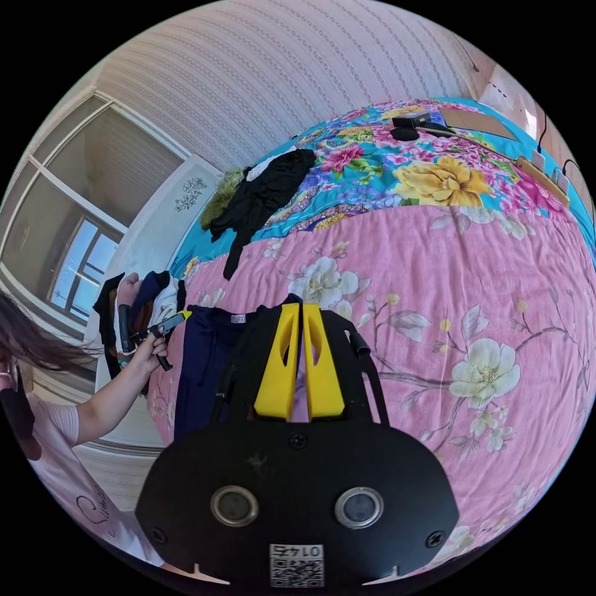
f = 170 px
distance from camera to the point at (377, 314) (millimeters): 228
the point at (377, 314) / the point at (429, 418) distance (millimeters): 155
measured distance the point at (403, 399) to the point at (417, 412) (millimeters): 25
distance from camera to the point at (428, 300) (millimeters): 195
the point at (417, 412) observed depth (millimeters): 156
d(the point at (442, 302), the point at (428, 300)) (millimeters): 21
